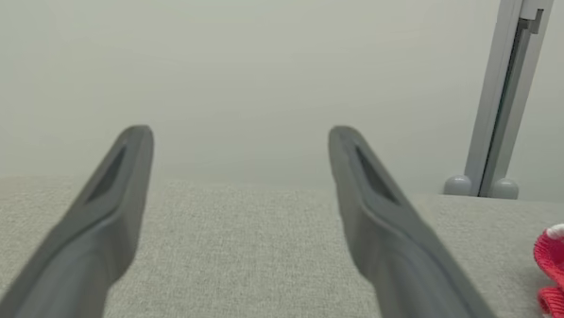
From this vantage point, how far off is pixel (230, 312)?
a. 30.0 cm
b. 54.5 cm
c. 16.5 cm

a

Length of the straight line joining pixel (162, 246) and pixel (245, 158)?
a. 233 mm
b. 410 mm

b

